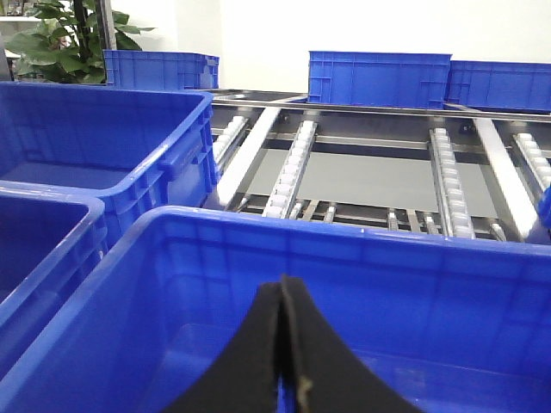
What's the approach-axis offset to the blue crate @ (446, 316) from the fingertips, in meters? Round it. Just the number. 0.25
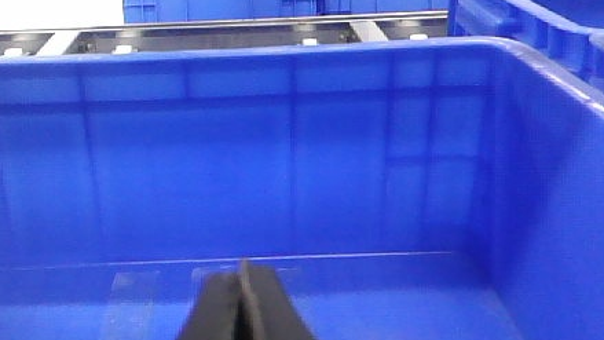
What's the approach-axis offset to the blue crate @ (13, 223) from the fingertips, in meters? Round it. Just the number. 0.34
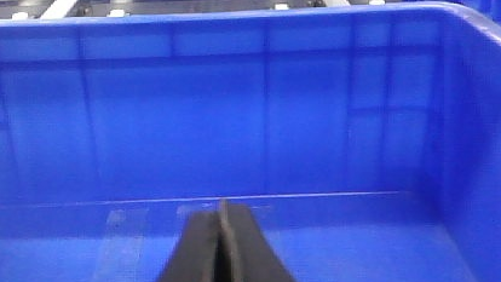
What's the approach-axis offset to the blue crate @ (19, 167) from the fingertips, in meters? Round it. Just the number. 0.33
